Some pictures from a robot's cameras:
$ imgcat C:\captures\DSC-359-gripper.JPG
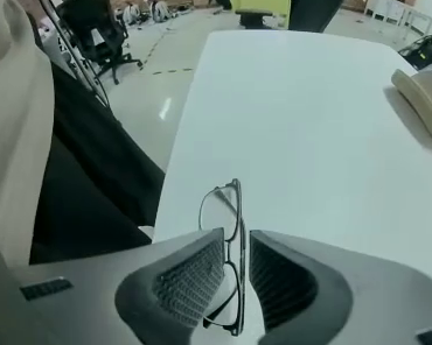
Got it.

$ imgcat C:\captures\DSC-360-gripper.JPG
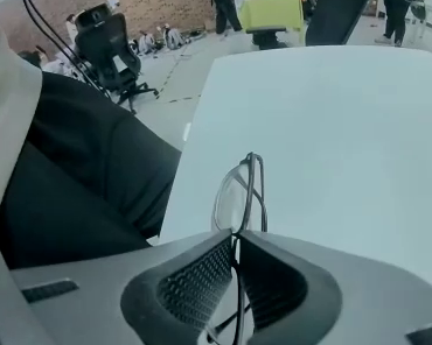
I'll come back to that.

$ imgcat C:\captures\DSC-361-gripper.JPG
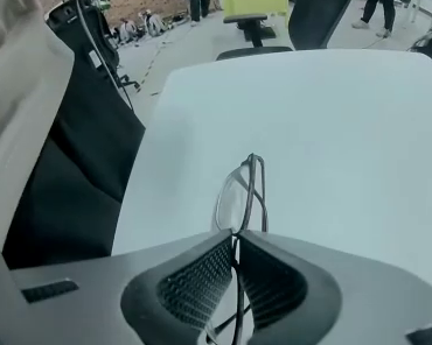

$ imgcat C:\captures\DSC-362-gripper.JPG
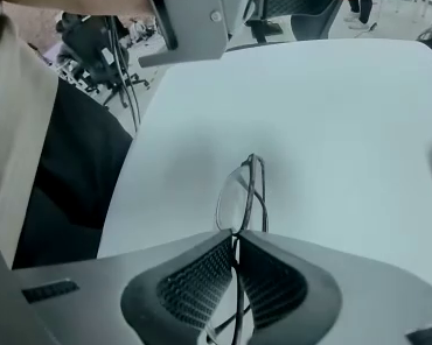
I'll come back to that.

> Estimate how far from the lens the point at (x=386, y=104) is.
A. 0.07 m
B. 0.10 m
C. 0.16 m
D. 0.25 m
C
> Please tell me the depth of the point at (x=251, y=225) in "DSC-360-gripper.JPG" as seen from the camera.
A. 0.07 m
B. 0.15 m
B
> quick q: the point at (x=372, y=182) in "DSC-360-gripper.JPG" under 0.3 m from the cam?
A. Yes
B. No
A
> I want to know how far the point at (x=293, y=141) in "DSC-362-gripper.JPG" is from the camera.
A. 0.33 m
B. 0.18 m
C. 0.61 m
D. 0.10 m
B
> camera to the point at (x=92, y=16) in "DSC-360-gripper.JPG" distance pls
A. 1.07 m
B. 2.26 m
A
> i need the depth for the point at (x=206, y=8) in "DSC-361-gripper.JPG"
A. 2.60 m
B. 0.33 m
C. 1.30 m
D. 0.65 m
A
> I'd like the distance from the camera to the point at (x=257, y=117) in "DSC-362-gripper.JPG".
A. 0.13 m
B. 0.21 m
B
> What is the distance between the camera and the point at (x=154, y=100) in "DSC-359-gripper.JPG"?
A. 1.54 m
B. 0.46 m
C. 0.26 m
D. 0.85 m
A
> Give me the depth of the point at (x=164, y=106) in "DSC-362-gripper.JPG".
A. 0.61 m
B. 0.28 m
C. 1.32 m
B
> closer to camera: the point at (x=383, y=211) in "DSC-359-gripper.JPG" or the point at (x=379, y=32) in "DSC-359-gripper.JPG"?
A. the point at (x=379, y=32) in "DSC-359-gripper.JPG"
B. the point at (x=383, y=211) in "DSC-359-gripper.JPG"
B
